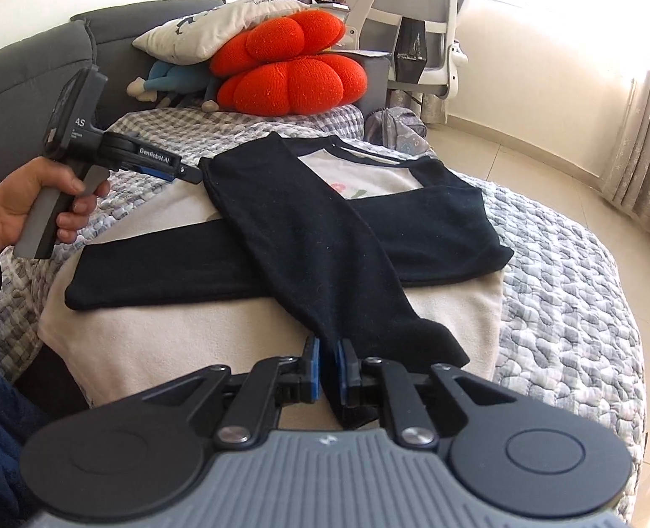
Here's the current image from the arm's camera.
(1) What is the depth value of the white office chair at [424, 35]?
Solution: The white office chair at [424, 35] sits about 33.6 in away.
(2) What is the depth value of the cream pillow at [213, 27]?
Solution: The cream pillow at [213, 27] sits about 21.3 in away.
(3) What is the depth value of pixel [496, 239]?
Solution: Pixel [496, 239] sits about 10.2 in away.
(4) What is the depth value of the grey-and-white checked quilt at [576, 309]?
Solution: The grey-and-white checked quilt at [576, 309] sits about 8.9 in away.
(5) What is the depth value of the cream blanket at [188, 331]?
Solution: The cream blanket at [188, 331] sits about 7.7 in away.
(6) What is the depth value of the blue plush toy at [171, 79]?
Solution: The blue plush toy at [171, 79] sits about 25.7 in away.
